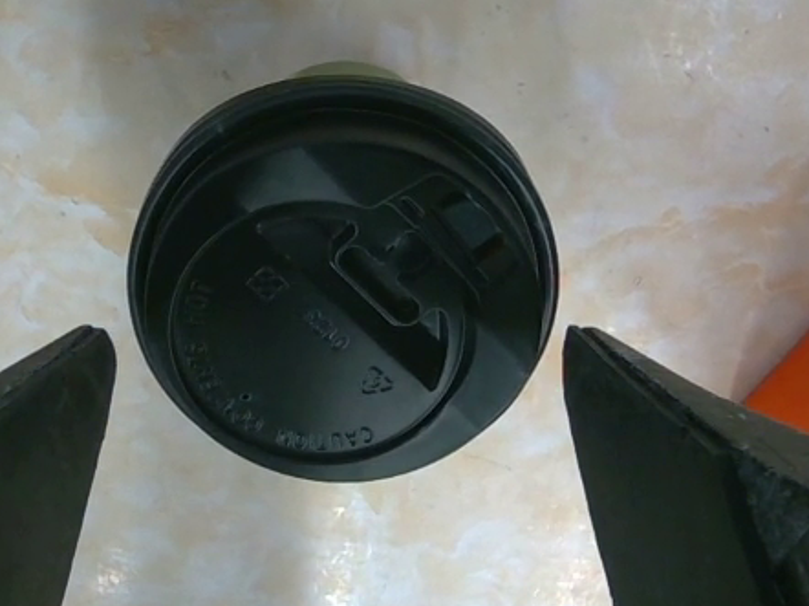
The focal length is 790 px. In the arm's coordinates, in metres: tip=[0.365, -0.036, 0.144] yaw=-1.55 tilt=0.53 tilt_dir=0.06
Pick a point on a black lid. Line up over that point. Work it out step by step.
Black lid: pixel (346, 264)
Where the gripper would land: (335, 334)
Gap right in the picture ≈ 0.002 m
Gap up in the picture ≈ 0.015 m
Picture right, in the arm's axes = (cos(yaw), sin(yaw)) = (cos(-1.55), sin(-1.55)) = (0.021, -1.000)
Picture up, in the arm's axes = (-sin(yaw), cos(yaw)) = (1.000, 0.021)
Move = gap right * picture right + gap up * picture up = 0.002 * (0.021, -1.000) + 0.015 * (1.000, 0.021) = (0.015, -0.002) m
New position = tip + move = (0.365, -0.036) + (0.015, -0.002) = (0.380, -0.038) m
Length of the move = sqrt(0.015^2 + (-0.002)^2) = 0.015 m
Lined up before the move (within 0.02 m)? 0.015 < 0.02, so yes
